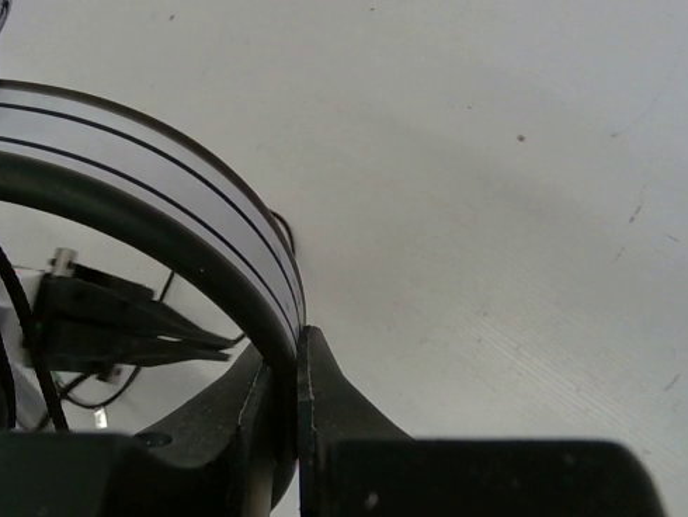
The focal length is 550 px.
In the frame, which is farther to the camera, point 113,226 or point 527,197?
point 527,197

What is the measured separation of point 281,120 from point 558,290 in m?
0.31

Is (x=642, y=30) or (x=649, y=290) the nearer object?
(x=649, y=290)

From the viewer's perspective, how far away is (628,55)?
48.6 cm

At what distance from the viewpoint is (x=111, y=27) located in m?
0.67

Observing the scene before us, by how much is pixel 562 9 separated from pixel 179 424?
0.55m

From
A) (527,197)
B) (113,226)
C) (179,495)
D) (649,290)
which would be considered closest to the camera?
(179,495)

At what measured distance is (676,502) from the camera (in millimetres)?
397

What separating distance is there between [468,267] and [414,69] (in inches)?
7.97

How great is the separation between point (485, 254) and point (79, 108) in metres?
0.41

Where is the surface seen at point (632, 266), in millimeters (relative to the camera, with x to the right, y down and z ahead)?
(228, 6, 444)

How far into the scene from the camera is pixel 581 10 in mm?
507

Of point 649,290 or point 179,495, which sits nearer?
point 179,495

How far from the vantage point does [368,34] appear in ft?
1.84

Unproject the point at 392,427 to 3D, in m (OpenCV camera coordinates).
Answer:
(0.007, 0.025, 0.081)

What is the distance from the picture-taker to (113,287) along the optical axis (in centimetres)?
38.5

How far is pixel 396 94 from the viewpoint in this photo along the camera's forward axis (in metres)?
0.54

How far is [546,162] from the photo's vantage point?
0.48 m

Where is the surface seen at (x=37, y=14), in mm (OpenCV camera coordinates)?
(-406, -323, 712)

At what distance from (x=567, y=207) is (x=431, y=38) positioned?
0.692ft

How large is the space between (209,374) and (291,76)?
0.31 m

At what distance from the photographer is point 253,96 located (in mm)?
583

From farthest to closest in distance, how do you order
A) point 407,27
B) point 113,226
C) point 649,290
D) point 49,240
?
point 49,240
point 407,27
point 649,290
point 113,226
